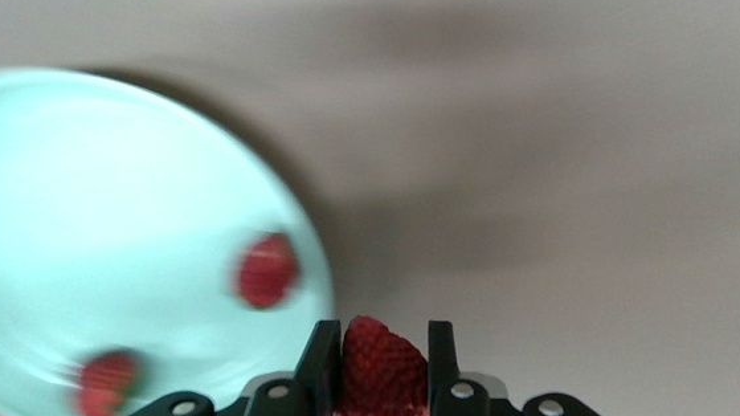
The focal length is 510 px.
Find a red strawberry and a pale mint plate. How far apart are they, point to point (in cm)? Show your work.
Red strawberry: pixel (268, 270), depth ≈ 22.3 cm
Pale mint plate: pixel (126, 203), depth ≈ 23.5 cm
Difference in the image plane ≈ 7.5 cm
Depth difference = 23.5 − 22.3 = 1.2 cm
Distance = √(difference in the image plane² + depth difference²) = √(7.5² + 1.2²) = 7.6 cm
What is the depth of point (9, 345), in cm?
25.6
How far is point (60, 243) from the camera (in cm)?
24.3
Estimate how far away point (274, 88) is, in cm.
22.0
